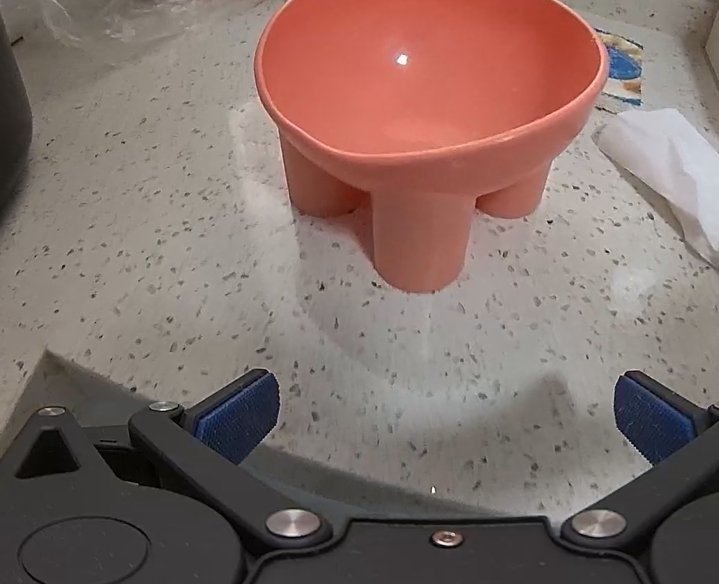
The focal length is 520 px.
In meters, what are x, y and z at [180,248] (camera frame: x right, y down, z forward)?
(-0.082, -0.018, 0.226)

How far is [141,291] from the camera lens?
0.213m

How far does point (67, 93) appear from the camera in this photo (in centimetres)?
31.0

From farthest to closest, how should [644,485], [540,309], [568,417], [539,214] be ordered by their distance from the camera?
[539,214] > [540,309] > [568,417] > [644,485]

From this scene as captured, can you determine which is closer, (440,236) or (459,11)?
(440,236)

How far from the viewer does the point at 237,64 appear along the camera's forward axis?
1.045 ft

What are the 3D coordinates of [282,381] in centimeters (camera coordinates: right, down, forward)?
(-2.8, 3.2, 18.6)

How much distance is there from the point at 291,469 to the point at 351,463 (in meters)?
0.023

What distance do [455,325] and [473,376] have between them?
2.2 centimetres

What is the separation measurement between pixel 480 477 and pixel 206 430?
0.097 m

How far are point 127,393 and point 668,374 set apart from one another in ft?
0.689

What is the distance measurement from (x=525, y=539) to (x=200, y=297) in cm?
17.6

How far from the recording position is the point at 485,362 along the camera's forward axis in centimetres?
18.6

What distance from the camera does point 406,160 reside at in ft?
0.473

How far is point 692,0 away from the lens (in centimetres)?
31.6

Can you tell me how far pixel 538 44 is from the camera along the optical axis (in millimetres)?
193

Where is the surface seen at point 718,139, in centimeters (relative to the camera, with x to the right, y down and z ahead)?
(22.7, -9.5, 26.4)

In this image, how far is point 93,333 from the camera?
0.200m

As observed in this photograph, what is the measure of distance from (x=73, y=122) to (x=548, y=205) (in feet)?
0.954

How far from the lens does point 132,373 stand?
189 mm

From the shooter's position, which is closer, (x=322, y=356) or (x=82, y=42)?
(x=322, y=356)

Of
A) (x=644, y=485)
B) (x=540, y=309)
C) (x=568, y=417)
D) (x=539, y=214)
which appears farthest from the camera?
(x=539, y=214)

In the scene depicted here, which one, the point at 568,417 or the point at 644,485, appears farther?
the point at 568,417
